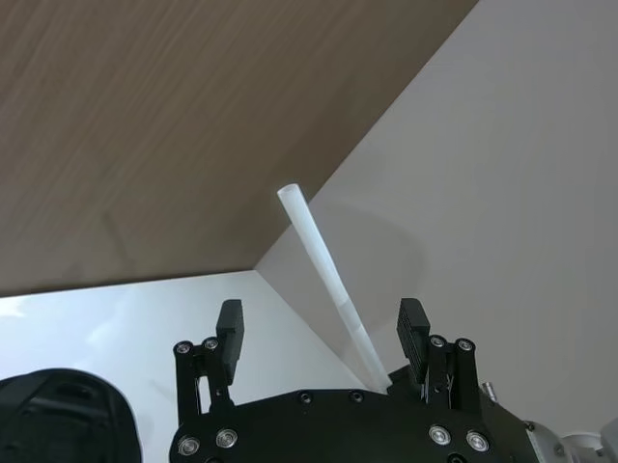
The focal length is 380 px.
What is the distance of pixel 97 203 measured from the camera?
1.118 ft

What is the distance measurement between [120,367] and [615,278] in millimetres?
642

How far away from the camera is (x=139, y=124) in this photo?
315mm

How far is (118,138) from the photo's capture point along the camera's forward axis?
1.012 feet

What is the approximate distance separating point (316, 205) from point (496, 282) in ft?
1.121

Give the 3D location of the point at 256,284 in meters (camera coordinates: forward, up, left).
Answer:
(0.731, -0.097, 0.099)

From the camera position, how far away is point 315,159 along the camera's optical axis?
619 millimetres

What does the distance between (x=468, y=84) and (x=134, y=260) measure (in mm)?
567

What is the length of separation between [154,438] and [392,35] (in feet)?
1.780

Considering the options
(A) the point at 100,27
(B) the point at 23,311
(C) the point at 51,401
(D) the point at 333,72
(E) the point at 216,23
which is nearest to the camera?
(C) the point at 51,401

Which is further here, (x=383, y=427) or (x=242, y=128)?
(x=242, y=128)

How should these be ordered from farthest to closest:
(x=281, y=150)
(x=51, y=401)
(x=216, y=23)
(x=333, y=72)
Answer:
1. (x=281, y=150)
2. (x=333, y=72)
3. (x=216, y=23)
4. (x=51, y=401)

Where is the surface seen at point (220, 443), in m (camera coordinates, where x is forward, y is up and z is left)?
(0.109, -0.061, 0.025)

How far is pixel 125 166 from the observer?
33.5 centimetres

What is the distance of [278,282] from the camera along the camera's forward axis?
775 mm

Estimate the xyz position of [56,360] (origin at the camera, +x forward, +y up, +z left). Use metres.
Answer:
(0.319, -0.108, 0.213)

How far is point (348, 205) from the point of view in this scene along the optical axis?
2.348 ft

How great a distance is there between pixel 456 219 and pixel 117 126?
0.526 metres

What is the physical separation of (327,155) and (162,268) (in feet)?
1.048

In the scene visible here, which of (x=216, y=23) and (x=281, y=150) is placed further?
(x=281, y=150)

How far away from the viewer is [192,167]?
1.331ft

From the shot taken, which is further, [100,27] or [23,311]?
[23,311]

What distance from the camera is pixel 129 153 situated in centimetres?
32.9
